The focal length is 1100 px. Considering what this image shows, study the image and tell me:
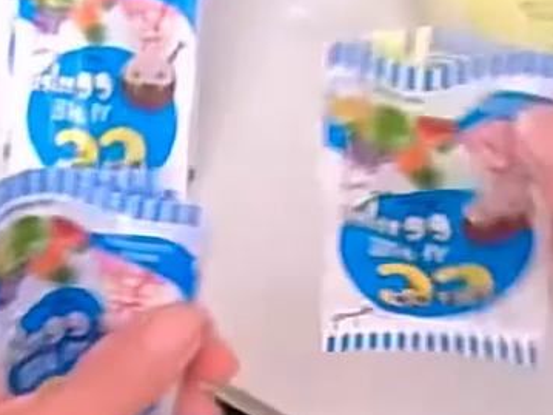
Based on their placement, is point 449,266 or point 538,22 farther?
point 538,22

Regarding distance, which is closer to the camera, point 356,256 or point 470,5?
point 356,256

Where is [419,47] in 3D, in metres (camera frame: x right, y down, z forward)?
(0.035, -0.040, 0.271)

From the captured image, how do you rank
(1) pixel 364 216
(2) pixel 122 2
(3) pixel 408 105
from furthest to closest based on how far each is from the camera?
(2) pixel 122 2 > (1) pixel 364 216 > (3) pixel 408 105

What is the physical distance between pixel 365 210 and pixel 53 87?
149 millimetres

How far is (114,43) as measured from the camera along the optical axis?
15.57 inches

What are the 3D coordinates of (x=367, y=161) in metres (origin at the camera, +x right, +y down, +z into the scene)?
(0.025, -0.013, 0.298)

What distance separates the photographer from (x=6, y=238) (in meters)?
0.276

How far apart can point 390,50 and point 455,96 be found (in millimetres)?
20

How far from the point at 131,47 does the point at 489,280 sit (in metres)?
0.159

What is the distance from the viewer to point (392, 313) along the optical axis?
0.332 m

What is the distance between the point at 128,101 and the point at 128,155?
0.020 meters

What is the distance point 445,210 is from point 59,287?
107 mm

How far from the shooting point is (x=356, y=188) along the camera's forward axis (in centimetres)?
30.2

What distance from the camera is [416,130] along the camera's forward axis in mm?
280

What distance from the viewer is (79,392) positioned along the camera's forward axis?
0.919 ft

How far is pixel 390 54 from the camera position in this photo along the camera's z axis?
10.70 inches

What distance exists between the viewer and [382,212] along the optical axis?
30.4cm

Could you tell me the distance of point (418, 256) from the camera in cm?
31.1

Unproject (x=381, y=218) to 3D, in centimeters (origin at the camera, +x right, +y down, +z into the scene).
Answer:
(2.9, 0.3, 30.6)

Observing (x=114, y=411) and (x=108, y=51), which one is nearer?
(x=114, y=411)

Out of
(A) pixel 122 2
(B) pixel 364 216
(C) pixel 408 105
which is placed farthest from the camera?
(A) pixel 122 2
